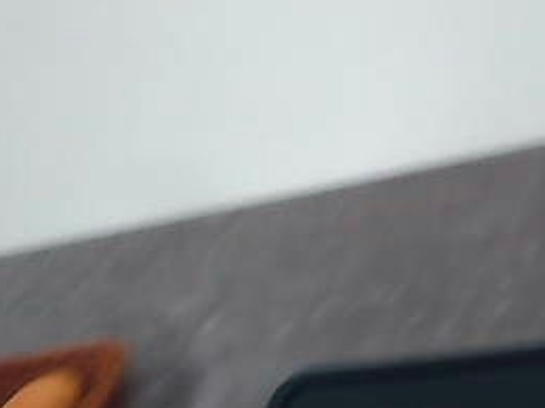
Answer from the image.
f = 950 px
(1) what is distance of the spot at [415, 120] to the camera
I need it in centimetres.
Solution: The camera is 83.5 cm from the spot at [415, 120].
(2) Tell me the distance from the viewpoint to the spot at [327, 169]. I need it in centimetres.
Solution: About 89.7 cm.
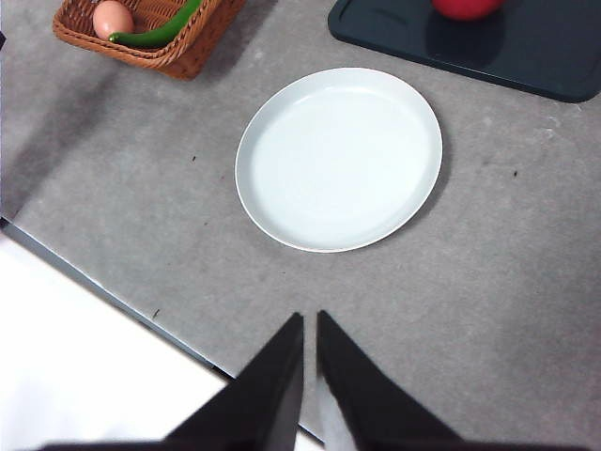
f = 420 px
(3) what is distance of the spot at [320, 373] to the camera
I need it in centimetres.
Solution: The camera is 10.6 cm from the spot at [320, 373].
(4) Tell me the distance from the viewpoint to the spot at [238, 116]. I need it in centimetres.
Solution: About 44.0 cm.
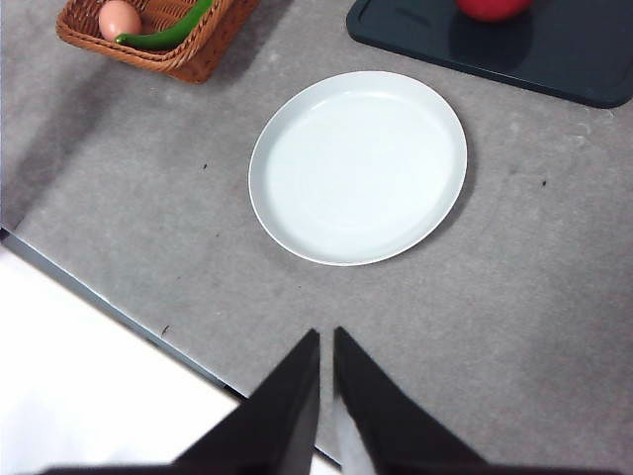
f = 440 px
(5) what is distance of the spot at [103, 372] to the camera
I need it in centimetres.
Solution: The camera is 37.8 cm from the spot at [103, 372].
(6) Tell me the distance from the viewpoint to the spot at [542, 309]. I need it in centimetres.
Solution: About 31.4 cm.
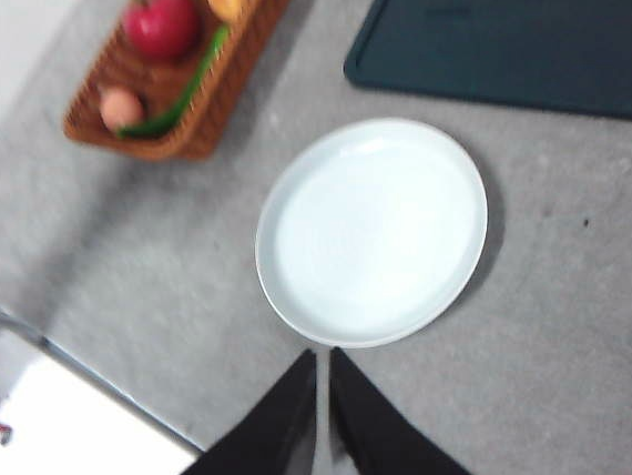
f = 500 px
(7) what is distance of the spot at [279, 350] to the camera
I need it in centimetres.
Solution: The camera is 39.0 cm from the spot at [279, 350].
(8) Tell me the distance from the viewpoint to the spot at [391, 436]. I need it in centimetres.
Solution: About 8.0 cm.
